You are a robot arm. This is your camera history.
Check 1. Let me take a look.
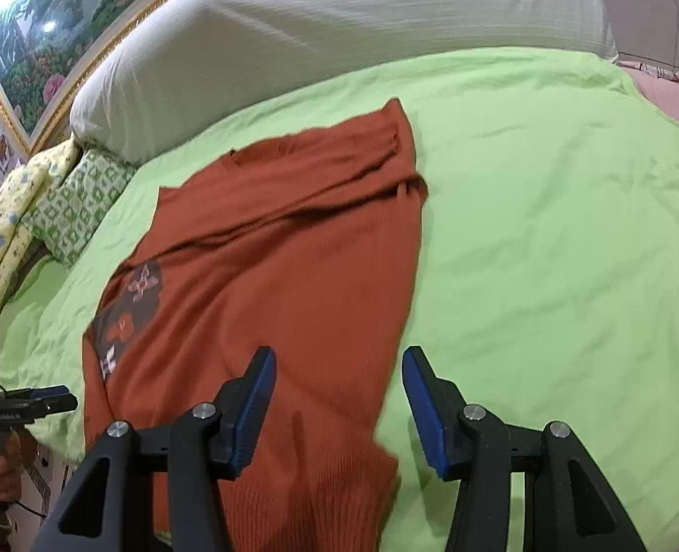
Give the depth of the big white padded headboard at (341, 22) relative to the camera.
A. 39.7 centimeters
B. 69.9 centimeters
A. 39.7 centimeters
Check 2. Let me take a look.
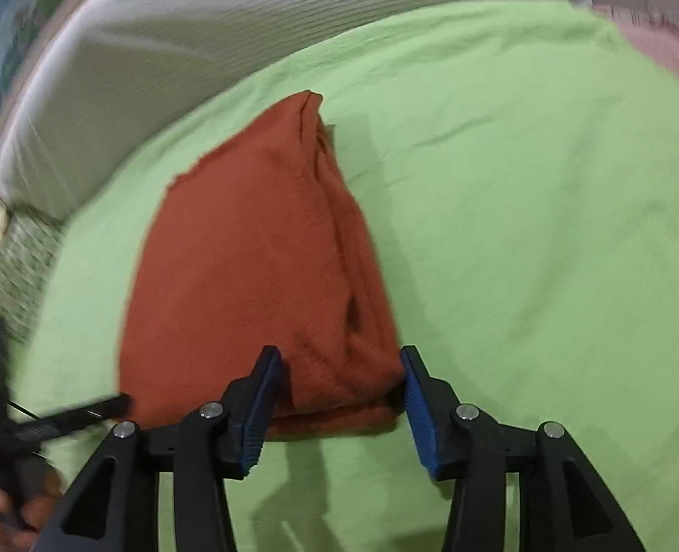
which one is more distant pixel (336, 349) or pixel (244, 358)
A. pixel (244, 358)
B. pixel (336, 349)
A. pixel (244, 358)
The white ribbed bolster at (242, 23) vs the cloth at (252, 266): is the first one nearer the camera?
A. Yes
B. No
B. No
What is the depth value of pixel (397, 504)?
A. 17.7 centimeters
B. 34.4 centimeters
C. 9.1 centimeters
C. 9.1 centimeters
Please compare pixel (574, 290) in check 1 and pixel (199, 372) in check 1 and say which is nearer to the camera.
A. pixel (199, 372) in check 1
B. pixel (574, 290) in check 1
B. pixel (574, 290) in check 1
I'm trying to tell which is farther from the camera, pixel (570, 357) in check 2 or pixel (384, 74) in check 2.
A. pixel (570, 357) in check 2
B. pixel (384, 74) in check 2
B. pixel (384, 74) in check 2
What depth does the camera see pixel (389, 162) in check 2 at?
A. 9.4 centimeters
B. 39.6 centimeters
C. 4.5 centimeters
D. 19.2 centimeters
D. 19.2 centimeters
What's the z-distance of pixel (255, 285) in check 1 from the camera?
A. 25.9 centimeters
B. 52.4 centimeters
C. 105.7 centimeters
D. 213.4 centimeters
A. 25.9 centimeters
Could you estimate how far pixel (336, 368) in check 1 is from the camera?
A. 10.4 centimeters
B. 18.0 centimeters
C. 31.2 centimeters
B. 18.0 centimeters
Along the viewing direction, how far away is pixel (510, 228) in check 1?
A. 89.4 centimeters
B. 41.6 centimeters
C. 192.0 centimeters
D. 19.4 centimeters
D. 19.4 centimeters
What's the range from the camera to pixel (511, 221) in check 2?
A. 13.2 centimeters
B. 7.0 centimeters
A. 13.2 centimeters
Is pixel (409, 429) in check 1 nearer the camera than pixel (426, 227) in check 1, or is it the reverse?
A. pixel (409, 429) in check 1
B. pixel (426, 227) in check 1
A. pixel (409, 429) in check 1
